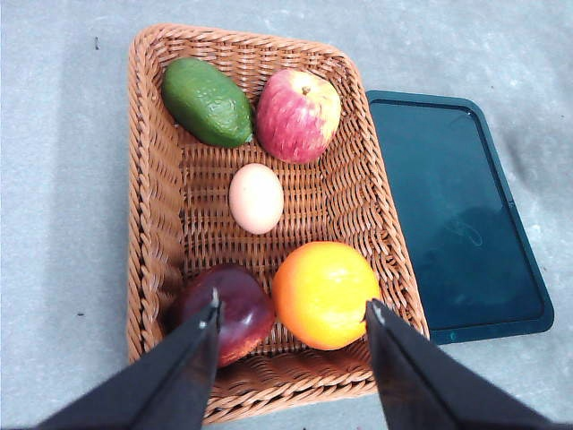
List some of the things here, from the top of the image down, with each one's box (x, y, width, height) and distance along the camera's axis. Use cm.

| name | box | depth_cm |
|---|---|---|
| brown wicker basket | [127, 24, 301, 399] | 32.2 |
| green avocado | [162, 57, 90, 91] | 31.8 |
| red apple | [256, 70, 85, 93] | 31.9 |
| dark teal tray | [367, 91, 186, 252] | 40.1 |
| orange fruit | [272, 242, 109, 108] | 27.4 |
| red apple | [167, 264, 108, 103] | 25.5 |

